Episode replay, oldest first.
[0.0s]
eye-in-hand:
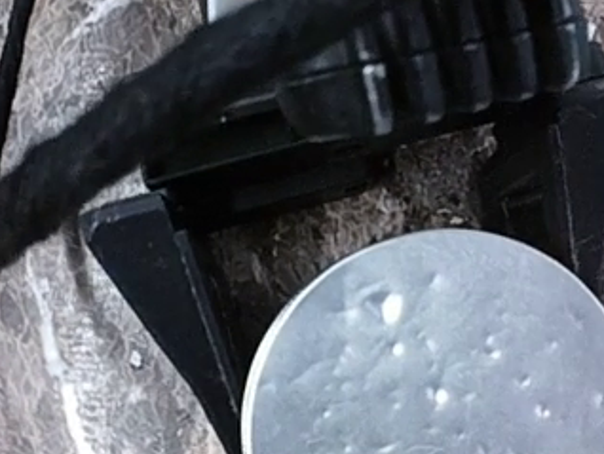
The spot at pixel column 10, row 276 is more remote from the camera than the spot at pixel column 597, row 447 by 8 cm.
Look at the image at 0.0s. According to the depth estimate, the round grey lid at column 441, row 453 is 12 cm from the camera.
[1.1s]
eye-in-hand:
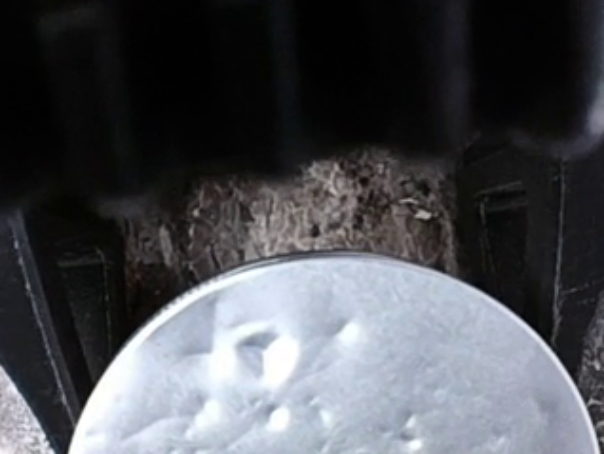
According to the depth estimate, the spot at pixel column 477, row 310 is 9 cm from the camera.
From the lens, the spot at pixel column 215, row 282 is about 9 cm away.
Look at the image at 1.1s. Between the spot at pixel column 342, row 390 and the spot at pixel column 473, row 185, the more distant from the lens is the spot at pixel column 473, row 185.
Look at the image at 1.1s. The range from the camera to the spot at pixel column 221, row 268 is 16 cm.
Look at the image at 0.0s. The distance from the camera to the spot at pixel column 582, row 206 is 14 cm.
